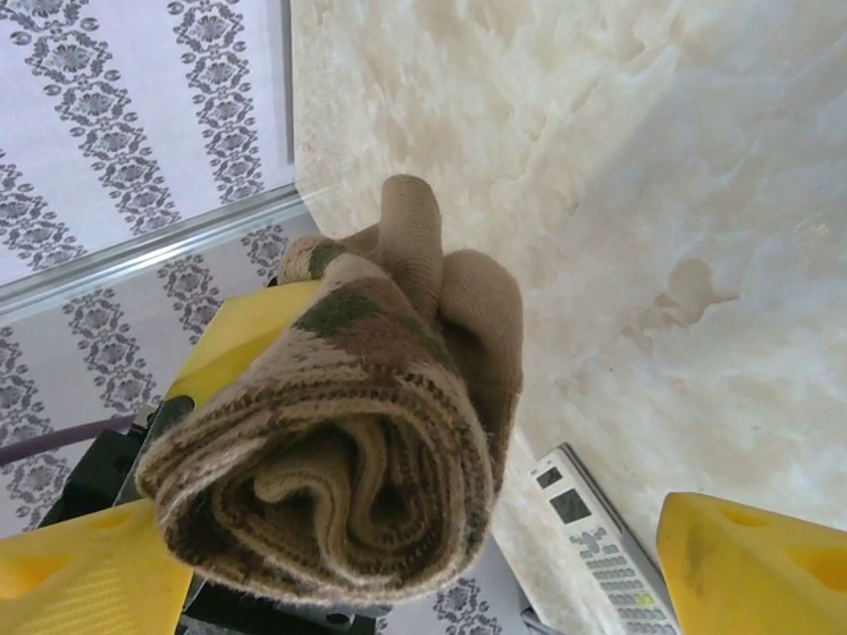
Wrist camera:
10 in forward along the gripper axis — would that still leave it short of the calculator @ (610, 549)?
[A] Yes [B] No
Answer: [B] No
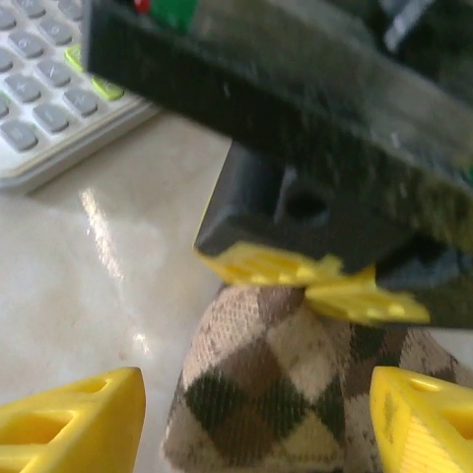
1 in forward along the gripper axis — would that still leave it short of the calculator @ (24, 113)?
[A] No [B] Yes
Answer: [B] Yes
